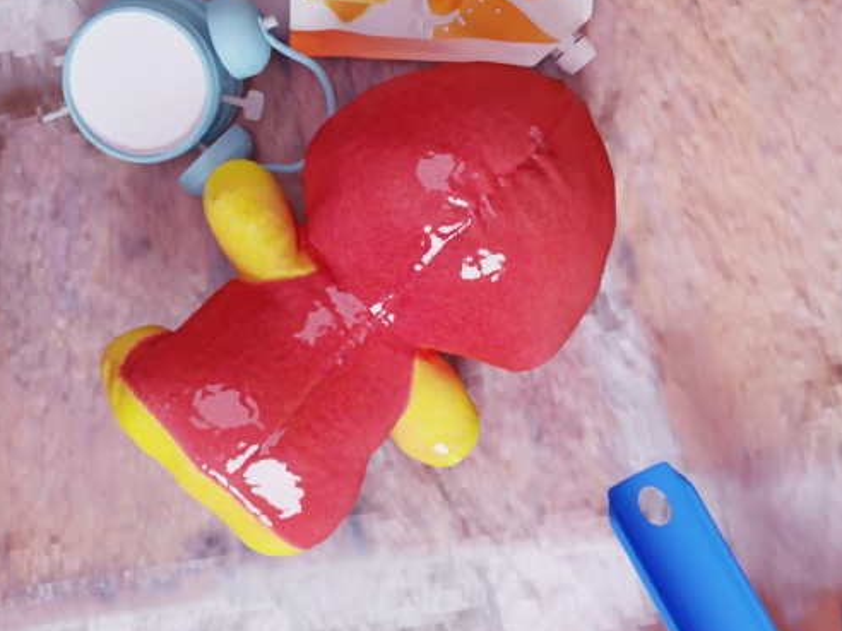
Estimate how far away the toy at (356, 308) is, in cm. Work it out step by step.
Edges: (563, 82), (184, 489)
True span: about 21.3 cm
Span in the image = sqrt((563 - 184)^2 + (489 - 82)^2) = 556 px
Focal length: about 1570 px
Distance from the camera = focal length * true span / span in the image = 1570 * 21.3 / 556 = 60.1 cm
